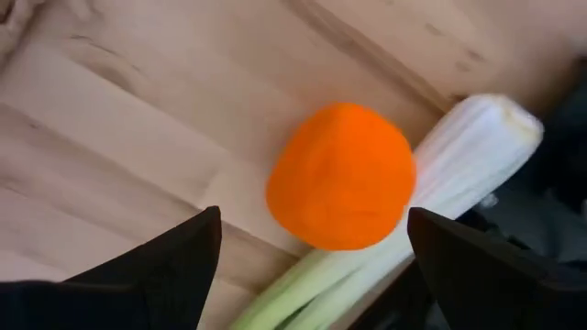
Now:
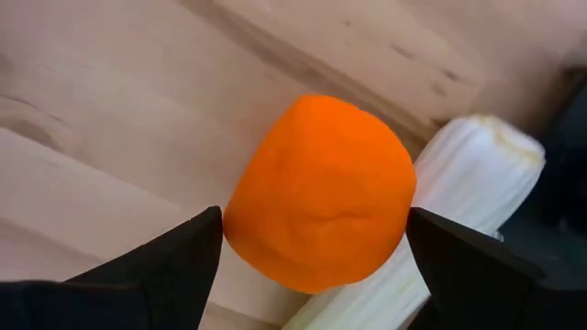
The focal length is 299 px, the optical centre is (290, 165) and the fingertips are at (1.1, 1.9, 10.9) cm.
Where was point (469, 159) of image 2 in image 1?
[476, 132]
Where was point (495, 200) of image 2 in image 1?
[493, 168]
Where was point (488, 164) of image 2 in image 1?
[492, 137]
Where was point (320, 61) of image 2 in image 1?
[360, 33]
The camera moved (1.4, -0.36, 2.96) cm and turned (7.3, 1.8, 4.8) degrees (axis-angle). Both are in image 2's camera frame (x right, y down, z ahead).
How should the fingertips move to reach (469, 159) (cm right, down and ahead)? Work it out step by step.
In image 1: (476, 132)
Lens distortion: small
Corrected for the turn = (476, 132) rotated by (-7.3, -1.8, -4.8) degrees = (460, 156)
Parallax in x = 460 - 469 = -9 px, too small to triangulate
Depth ≈ 12.2 cm
Right of the camera = (x - centre x) · depth / focal length = (469 - 290) · 12.2 / 299 = 7.3 cm
Down from the camera = (y - centre y) · depth / focal length = (159 - 165) · 12.2 / 299 = -0.2 cm
From the fingertips = (right, down, depth) - fingertips = (7.3, -0.2, 12.2) - (1.1, 1.9, 10.9) = (6.2, -2.1, 1.3) cm
Would closing now pinch that exact spot? no
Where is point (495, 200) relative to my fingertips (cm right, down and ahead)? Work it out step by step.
In image 1: (493, 168)
Lens distortion: small
Corrected for the turn = (493, 168) rotated by (-7.3, -1.8, -4.8) degrees = (482, 189)
Parallax in x = 482 - 495 = -13 px
Pixels from centre = 482 - 290 = 192 px
Depth = (focal length · move right - pixels from centre · move ahead) / parallax = (299 · 1.4 - 192 · 2.96) / (-13) = (418.6 - 568.32) / (-13) = -149.72 / (-13) = 11.5 cm
Right of the camera = (x - centre x) · depth / focal length = (495 - 290) · 11.5 / 299 = 7.9 cm
Down from the camera = (y - centre y) · depth / focal length = (200 - 165) · 11.5 / 299 = 1.3 cm
From the fingertips = (right, down, depth) - fingertips = (7.9, 1.3, 11.5) - (1.1, 1.9, 10.9) = (6.8, -0.6, 0.6) cm
Would closing now pinch that exact spot? no
